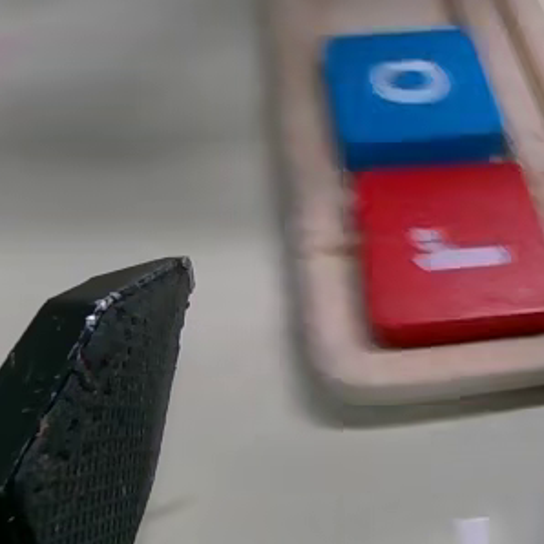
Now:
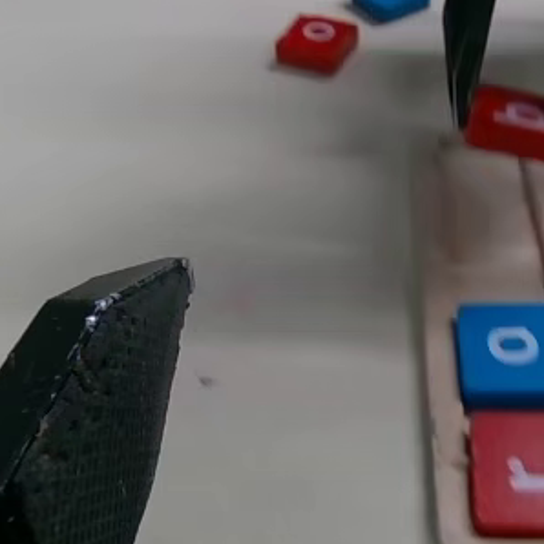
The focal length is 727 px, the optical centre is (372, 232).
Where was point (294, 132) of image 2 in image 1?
out of view
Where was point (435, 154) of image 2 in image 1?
out of view
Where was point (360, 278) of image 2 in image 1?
[178, 24]
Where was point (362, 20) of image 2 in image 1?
out of view
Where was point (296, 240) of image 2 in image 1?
out of view
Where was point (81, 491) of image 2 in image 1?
on the gripper
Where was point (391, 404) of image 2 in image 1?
[232, 183]
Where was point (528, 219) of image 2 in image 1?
out of view
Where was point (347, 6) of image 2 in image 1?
out of view
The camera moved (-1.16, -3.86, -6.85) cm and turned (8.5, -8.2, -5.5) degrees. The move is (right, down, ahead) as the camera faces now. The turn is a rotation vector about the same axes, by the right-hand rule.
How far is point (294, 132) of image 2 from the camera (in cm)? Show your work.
In image 1: out of view, so can't triangulate
Estimated depth ≈ 29.1 cm
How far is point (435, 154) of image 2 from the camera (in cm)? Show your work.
In image 1: out of view, so can't triangulate
Estimated depth ≈ 27.5 cm
